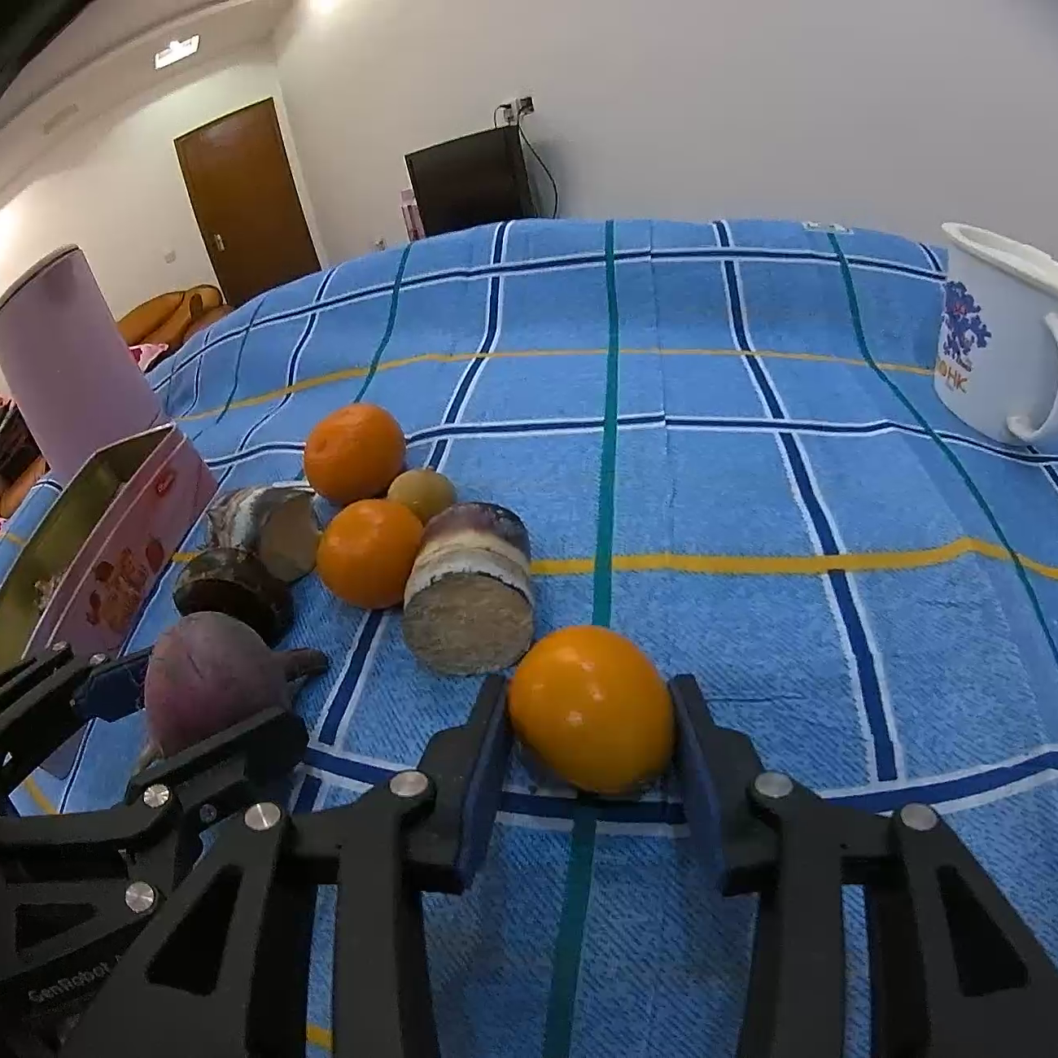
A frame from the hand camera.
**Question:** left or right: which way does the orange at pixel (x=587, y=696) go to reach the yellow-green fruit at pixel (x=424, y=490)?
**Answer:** left

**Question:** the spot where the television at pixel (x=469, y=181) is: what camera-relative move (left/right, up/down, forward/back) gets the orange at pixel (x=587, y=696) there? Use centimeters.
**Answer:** left: 44.1 centimeters, up: 145.5 centimeters, forward: 134.8 centimeters

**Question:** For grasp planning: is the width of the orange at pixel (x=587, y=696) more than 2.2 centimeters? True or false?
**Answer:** true

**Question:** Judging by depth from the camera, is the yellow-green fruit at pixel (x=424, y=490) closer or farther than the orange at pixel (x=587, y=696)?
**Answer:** farther

